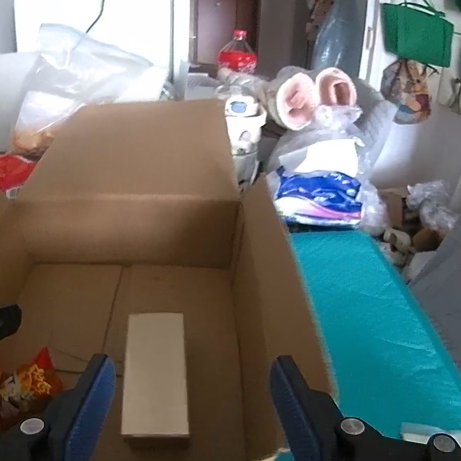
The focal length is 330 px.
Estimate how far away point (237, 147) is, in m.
0.45
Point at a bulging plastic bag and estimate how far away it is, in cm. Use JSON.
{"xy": [71, 84], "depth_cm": 41.1}
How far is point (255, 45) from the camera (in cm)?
303.0
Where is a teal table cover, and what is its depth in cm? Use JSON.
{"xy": [371, 315], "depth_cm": 31.2}
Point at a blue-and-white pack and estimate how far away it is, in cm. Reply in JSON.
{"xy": [317, 194], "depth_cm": 43.2}
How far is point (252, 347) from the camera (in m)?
0.23
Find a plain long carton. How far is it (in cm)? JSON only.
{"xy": [156, 374], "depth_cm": 22.2}
